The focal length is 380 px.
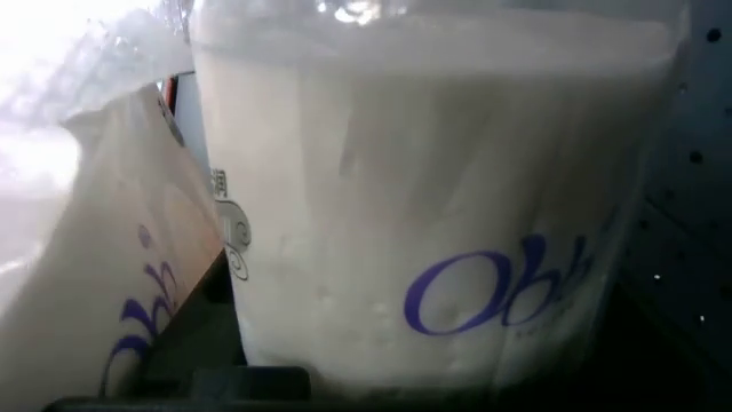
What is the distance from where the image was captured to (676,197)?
20.1 centimetres

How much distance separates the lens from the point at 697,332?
0.20 metres

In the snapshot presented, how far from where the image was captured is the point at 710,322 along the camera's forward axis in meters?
0.19

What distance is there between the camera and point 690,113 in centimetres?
19.1

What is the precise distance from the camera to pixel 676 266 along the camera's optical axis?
20.4cm

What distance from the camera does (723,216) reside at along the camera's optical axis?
0.599 ft

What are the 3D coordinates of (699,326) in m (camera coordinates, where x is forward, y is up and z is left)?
(0.196, -0.060, -0.177)

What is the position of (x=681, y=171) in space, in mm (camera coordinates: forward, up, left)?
(197, 21, -169)

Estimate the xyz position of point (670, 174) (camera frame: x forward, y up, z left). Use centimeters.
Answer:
(20.2, 1.9, -16.8)

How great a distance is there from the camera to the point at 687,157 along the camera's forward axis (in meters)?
0.19

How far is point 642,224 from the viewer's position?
0.728 ft

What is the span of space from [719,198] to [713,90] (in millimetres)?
52

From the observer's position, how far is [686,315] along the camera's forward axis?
7.88 inches
